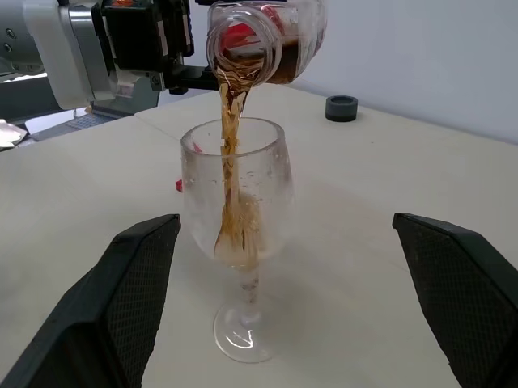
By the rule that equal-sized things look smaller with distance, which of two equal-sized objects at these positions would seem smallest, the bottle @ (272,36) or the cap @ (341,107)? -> The cap.
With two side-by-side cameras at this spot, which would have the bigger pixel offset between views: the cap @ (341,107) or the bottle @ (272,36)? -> The bottle.
